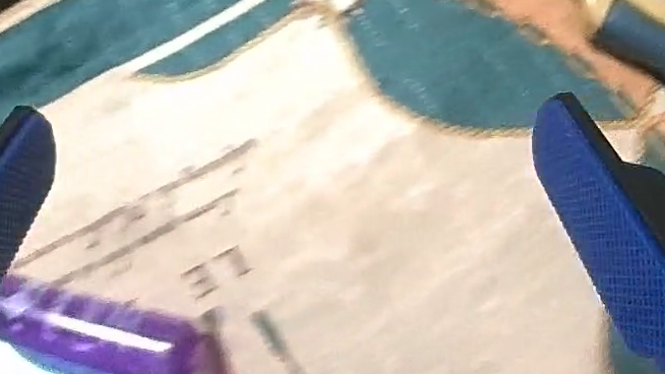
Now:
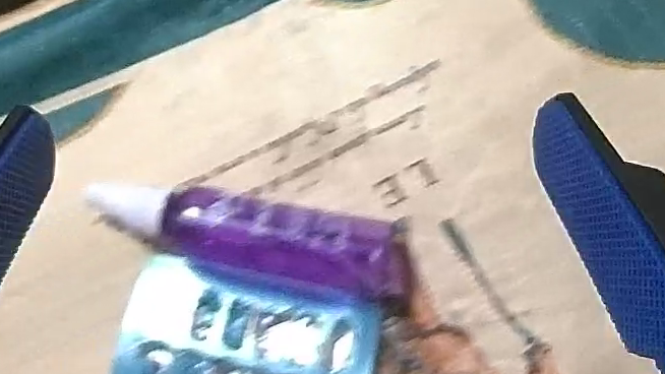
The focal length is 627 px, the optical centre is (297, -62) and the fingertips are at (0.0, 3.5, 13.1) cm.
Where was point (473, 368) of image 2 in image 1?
out of view
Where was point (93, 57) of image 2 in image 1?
out of view
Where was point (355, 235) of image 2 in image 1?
[165, 324]
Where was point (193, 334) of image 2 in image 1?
out of view
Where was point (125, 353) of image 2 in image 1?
out of view
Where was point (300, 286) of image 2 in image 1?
out of view
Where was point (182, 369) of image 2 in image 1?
out of view
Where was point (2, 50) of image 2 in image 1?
out of view
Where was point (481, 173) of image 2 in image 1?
[298, 261]
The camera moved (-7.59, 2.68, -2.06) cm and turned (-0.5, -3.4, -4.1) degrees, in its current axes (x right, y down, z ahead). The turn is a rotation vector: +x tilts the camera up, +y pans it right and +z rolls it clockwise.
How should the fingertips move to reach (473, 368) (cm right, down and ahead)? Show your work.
Same point in image 1: out of view, so can't triangulate
Depth by eye ≈ 19.7 cm
Right of the camera ≈ 6.9 cm
Down from the camera ≈ 17.0 cm
Offset = (right, down, depth) - fingertips = (6.9, 17.0, 19.7) - (0.0, 3.5, 13.1) = (6.9, 13.5, 6.6) cm
Between the fingers? no
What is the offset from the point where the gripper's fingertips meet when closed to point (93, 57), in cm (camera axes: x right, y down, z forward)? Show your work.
Same point in image 1: out of view, so can't triangulate
Depth by eye ≈ 29.4 cm
Right of the camera ≈ -10.1 cm
Down from the camera ≈ 5.9 cm
Offset = (right, down, depth) - fingertips = (-10.1, 5.9, 29.4) - (0.0, 3.5, 13.1) = (-10.1, 2.4, 16.3) cm
Between the fingers? no
